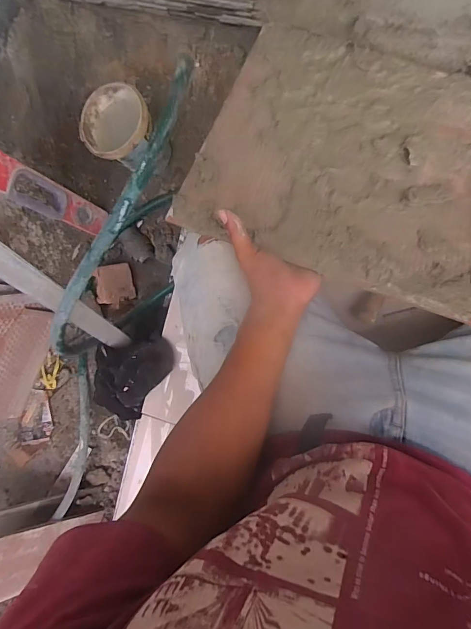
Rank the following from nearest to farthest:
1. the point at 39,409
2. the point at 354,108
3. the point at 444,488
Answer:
the point at 444,488
the point at 354,108
the point at 39,409

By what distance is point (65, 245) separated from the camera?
0.783 metres

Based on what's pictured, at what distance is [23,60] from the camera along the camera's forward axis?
669mm

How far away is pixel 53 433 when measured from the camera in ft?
2.696

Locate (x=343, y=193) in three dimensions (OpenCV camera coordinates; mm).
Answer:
(138, -157, 501)

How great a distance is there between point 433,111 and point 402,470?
0.488 meters

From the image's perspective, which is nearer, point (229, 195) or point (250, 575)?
point (250, 575)

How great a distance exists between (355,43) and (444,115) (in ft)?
0.592

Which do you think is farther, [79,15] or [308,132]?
[79,15]

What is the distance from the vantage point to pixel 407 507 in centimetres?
31.9

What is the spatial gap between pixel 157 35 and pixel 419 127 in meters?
0.510

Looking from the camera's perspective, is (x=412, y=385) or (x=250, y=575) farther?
(x=412, y=385)

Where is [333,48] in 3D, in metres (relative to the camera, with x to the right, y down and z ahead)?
(0.149, -0.409, 0.594)

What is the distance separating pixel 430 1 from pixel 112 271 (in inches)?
25.25

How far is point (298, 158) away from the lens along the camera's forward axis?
517 millimetres

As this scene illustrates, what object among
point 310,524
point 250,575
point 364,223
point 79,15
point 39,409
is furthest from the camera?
point 39,409

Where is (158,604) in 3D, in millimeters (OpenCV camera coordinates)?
(-42, 159, 211)

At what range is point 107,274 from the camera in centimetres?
75.4

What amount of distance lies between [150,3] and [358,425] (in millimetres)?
711

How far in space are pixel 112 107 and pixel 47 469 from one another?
74.5 cm

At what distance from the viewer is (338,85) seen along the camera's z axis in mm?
568

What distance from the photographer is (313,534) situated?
28.3cm

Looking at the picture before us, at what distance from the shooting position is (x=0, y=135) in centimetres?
66.7
